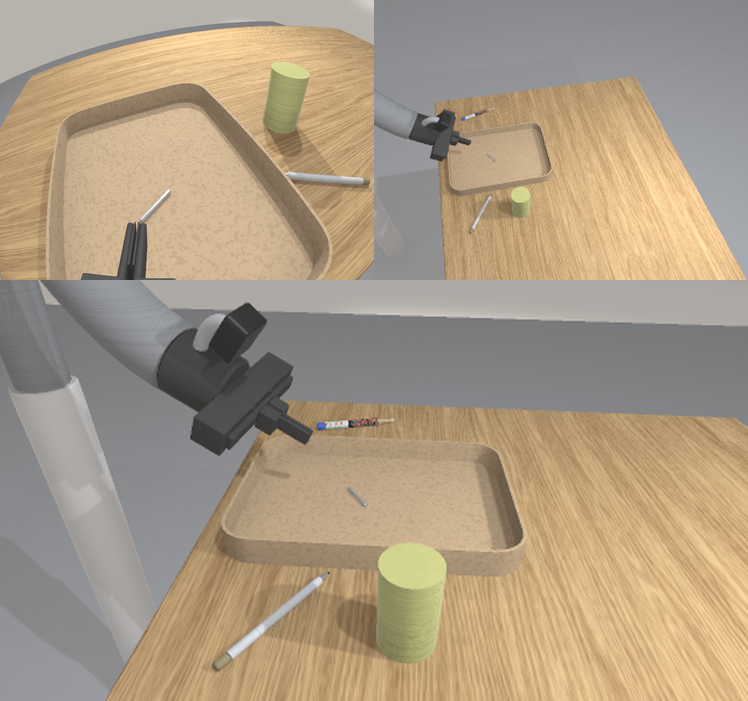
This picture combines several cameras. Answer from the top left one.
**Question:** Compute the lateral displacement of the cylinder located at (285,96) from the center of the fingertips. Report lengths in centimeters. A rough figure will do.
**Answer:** Right by 14 cm.

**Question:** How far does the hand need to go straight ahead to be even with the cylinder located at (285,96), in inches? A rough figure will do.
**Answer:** 5 in.

